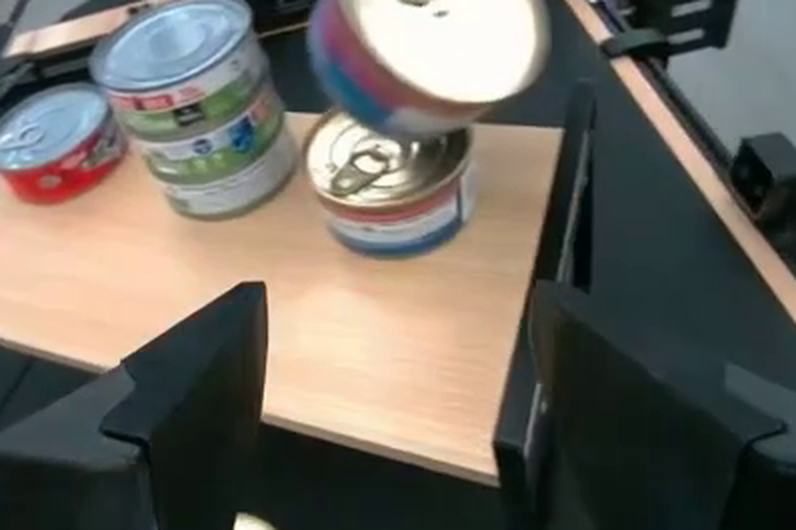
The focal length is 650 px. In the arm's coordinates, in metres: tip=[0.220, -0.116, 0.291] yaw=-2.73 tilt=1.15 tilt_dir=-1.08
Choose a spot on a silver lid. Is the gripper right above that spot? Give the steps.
Silver lid: pixel (461, 29)
Spot straight below the gripper: below the picture
Gap right in the picture ≈ 0.032 m
Gap up in the picture ≈ 0.158 m
Picture right, in the arm's axes = (cos(yaw), sin(yaw)) = (cos(-2.73), sin(-2.73)) = (-0.916, -0.400)
Picture up, in the arm's axes = (-sin(yaw), cos(yaw)) = (0.400, -0.916)
Move = gap right × picture right + gap up × picture up = 0.032 × (-0.916, -0.400) + 0.158 × (0.400, -0.916) = (0.034, -0.158) m
Goal = tip + move = (0.220, -0.116) + (0.034, -0.158) = (0.254, -0.274) m
Length of the move = √(0.034² + (-0.158)²) = 0.162 m
Lined up (within 0.02 m)? 0.162 ≥ 0.02, so no
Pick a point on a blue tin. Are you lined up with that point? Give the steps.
Blue tin: pixel (389, 191)
Spot straight below the gripper: below the picture
Gap right in the picture ≈ -0.005 m
Gap up in the picture ≈ 0.155 m
Picture right, in the arm's axes = (cos(yaw), sin(yaw)) = (cos(-2.73), sin(-2.73)) = (-0.916, -0.400)
Picture up, in the arm's axes = (-sin(yaw), cos(yaw)) = (0.400, -0.916)
Move = gap right × picture right + gap up × picture up = -0.005 × (-0.916, -0.400) + 0.155 × (0.400, -0.916) = (0.067, -0.140) m
Goal = tip + move = (0.220, -0.116) + (0.067, -0.140) = (0.287, -0.256) m
Length of the move = √(0.067² + (-0.140)²) = 0.155 m
Lined up (within 0.02 m)? 0.155 ≥ 0.02, so no
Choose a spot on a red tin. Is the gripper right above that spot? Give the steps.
Red tin: pixel (51, 141)
Spot straight below the gripper: below the picture
Gap right in the picture ≈ -0.219 m
Gap up in the picture ≈ 0.261 m
Picture right, in the arm's axes = (cos(yaw), sin(yaw)) = (cos(-2.73), sin(-2.73)) = (-0.916, -0.400)
Picture up, in the arm's axes = (-sin(yaw), cos(yaw)) = (0.400, -0.916)
Move = gap right × picture right + gap up × picture up = -0.219 × (-0.916, -0.400) + 0.261 × (0.400, -0.916) = (0.305, -0.151) m
Goal = tip + move = (0.220, -0.116) + (0.305, -0.151) = (0.525, -0.267) m
Length of the move = √(0.305² + (-0.151)²) = 0.340 m
Lined up (within 0.02 m)? 0.340 ≥ 0.02, so no
